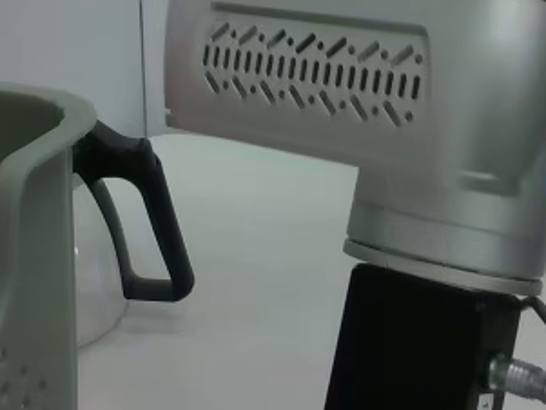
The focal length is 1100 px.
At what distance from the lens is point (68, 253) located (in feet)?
1.10

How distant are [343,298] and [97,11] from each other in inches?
13.81

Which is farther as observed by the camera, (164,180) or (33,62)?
(33,62)

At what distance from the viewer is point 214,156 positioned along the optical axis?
2.957 feet

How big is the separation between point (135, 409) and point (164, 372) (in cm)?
3.6

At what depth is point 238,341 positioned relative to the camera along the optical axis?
0.60m

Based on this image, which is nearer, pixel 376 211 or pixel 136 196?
pixel 376 211

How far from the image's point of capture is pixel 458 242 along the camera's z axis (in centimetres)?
29.2

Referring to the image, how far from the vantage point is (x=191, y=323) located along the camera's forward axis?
2.025 ft

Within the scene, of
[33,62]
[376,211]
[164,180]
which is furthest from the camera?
[33,62]

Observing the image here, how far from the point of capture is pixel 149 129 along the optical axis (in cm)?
99.1

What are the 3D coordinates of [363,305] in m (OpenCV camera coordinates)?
(0.025, 0.028, 0.308)

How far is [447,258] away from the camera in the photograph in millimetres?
293

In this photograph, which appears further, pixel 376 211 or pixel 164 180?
pixel 164 180

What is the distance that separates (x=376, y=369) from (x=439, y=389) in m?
0.02

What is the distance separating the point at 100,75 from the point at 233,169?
0.439 ft

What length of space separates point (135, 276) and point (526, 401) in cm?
22.0

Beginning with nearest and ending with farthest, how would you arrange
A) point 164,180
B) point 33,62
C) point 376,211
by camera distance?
1. point 376,211
2. point 164,180
3. point 33,62

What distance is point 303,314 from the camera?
2.056 feet

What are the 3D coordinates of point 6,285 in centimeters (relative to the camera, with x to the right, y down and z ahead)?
(-6.8, 2.0, 28.3)

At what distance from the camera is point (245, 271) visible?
684 millimetres

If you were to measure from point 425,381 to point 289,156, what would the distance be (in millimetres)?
605

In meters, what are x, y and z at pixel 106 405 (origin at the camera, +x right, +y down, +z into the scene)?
(-0.080, 0.096, 0.537)
